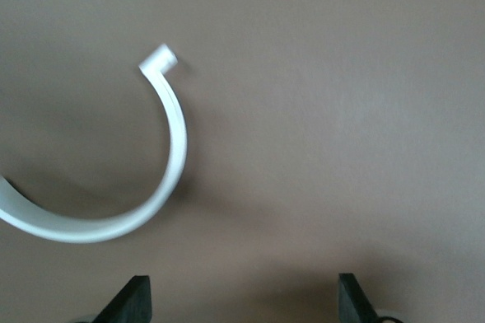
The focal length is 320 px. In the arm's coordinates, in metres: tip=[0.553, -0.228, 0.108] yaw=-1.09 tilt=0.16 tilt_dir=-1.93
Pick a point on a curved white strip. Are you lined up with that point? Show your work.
Curved white strip: pixel (170, 184)
Spot straight below the gripper: (239, 206)
Gap right in the picture ≈ -0.055 m
Gap up in the picture ≈ 0.026 m
Picture right, in the arm's axes = (cos(yaw), sin(yaw)) = (cos(-1.09), sin(-1.09)) = (0.462, -0.887)
Picture up, in the arm's axes = (-sin(yaw), cos(yaw)) = (0.887, 0.462)
Move = gap right × picture right + gap up × picture up = -0.055 × (0.462, -0.887) + 0.026 × (0.887, 0.462) = (-0.002, 0.061) m
Goal = tip + move = (0.553, -0.228) + (-0.002, 0.061) = (0.551, -0.167) m
Distance to move = √((-0.002)² + 0.061²) = 0.061 m
Lined up (within 0.02 m)? 0.061 ≥ 0.02, so no
